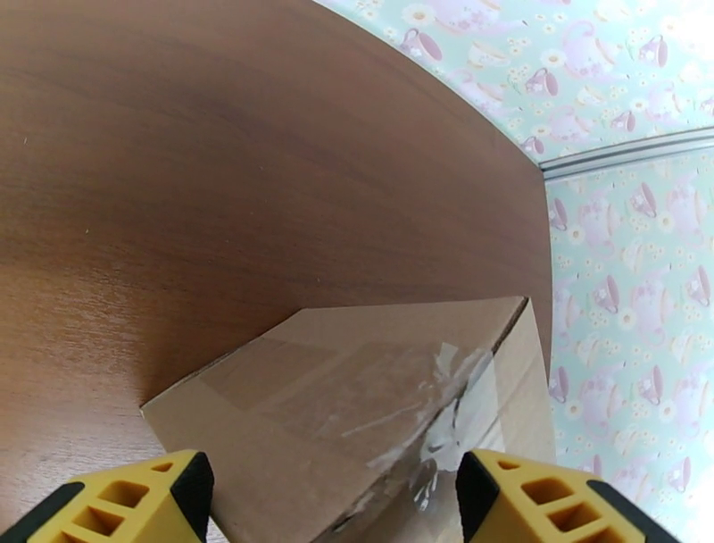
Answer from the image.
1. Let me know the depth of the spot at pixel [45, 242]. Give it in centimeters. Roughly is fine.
About 16 cm from the camera.
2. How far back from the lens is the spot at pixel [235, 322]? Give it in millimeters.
Estimated at 229 mm.
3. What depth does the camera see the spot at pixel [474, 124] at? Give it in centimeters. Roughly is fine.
About 44 cm from the camera.
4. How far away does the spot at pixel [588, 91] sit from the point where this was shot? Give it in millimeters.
Approximately 400 mm.
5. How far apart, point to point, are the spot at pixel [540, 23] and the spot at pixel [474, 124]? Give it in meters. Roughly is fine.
Just about 0.18 m.
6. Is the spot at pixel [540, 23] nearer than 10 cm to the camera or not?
no
